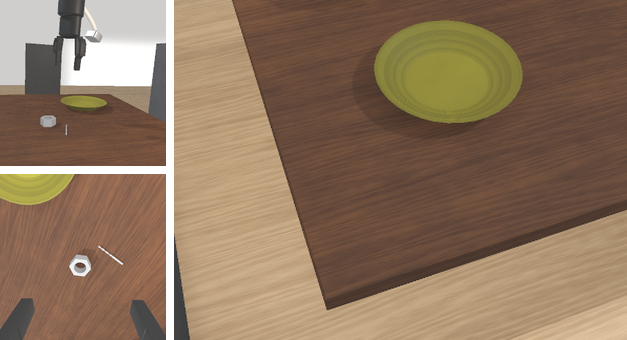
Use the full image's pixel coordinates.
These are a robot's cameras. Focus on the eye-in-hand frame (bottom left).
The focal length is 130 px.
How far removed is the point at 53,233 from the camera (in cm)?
26.2

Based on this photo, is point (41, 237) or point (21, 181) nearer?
point (21, 181)

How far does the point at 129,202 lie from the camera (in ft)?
0.76

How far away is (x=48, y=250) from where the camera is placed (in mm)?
279

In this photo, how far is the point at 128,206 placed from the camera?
234 millimetres

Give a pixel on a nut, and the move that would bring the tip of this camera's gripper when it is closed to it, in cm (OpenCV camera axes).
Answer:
(78,270), offset (-0.8, -1.4, 16.7)

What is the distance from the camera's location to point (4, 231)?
0.27 meters

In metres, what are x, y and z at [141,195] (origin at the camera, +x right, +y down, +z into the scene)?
(0.099, -0.104, 0.225)

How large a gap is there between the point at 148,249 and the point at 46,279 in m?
0.23

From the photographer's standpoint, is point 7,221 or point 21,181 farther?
point 7,221

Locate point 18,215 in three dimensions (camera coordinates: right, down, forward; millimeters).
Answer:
(-122, -77, 251)

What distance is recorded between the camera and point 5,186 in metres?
0.22

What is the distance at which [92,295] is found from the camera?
32.5 centimetres

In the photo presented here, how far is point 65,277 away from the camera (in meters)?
0.30

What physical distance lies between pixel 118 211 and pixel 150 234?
0.252 ft

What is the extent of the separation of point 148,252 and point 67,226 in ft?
0.56

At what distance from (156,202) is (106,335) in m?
0.36
